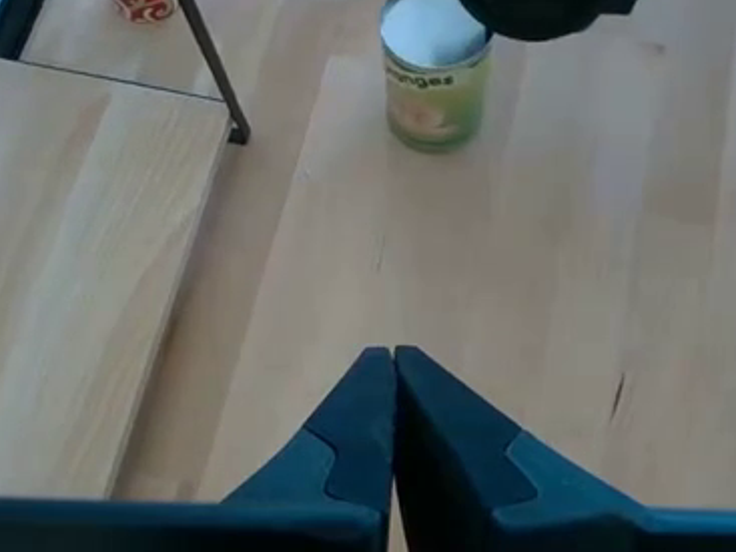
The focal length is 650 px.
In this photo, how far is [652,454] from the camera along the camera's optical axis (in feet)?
1.331

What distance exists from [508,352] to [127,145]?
0.932 ft

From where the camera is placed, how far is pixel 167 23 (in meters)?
0.496

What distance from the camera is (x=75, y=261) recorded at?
40.2 centimetres

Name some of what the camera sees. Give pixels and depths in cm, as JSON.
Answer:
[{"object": "shelf", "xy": [23, 298], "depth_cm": 39.7}]

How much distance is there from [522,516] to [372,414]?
2.6 centimetres

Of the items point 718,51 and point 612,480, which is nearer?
point 612,480

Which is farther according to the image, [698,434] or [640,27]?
[640,27]

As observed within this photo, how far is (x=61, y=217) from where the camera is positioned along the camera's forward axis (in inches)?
16.13

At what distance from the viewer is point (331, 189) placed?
45.6cm

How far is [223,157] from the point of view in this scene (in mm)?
465

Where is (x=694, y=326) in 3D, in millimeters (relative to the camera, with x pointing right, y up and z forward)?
(206, -31, 424)

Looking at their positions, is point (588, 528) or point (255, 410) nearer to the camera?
point (588, 528)

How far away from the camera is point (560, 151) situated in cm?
45.7

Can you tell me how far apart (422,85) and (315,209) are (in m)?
0.117

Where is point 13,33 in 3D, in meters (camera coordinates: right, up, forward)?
(-0.278, 0.190, 0.483)

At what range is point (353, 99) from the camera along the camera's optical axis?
474 millimetres

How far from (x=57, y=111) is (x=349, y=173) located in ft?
0.677
